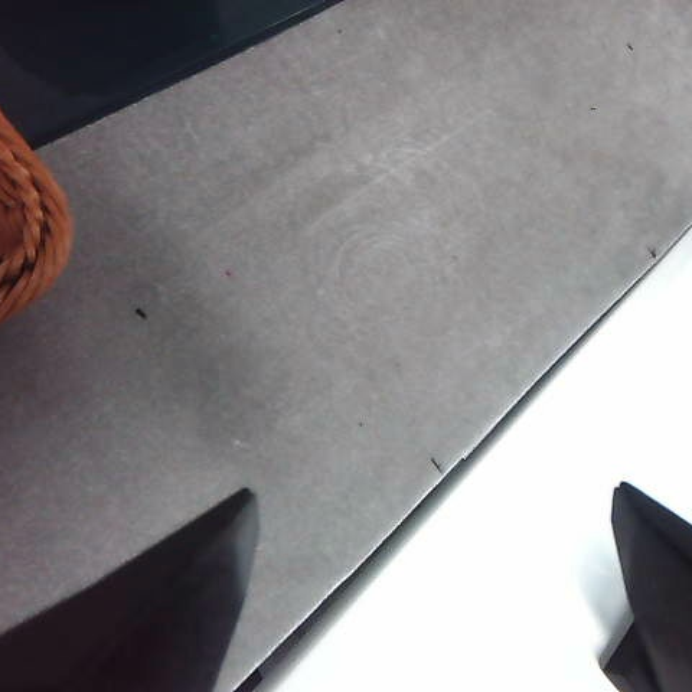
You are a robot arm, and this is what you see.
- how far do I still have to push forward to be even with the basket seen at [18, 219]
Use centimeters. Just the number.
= 12.3
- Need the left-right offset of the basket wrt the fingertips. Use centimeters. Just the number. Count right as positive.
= -14.6
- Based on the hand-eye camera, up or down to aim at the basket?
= up
